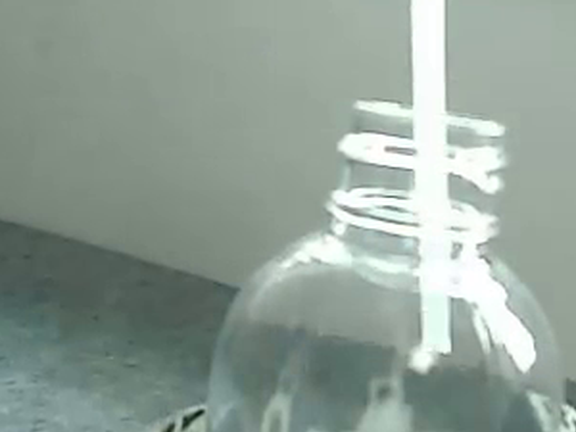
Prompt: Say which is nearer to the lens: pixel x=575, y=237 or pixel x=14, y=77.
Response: pixel x=575, y=237

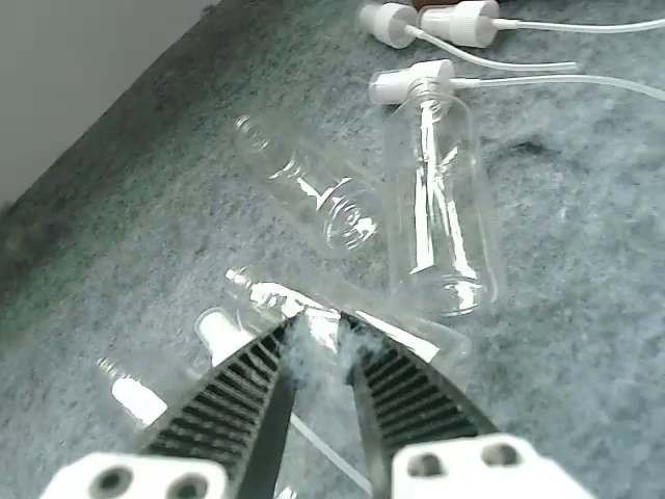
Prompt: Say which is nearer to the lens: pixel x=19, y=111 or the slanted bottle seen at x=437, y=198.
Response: the slanted bottle seen at x=437, y=198

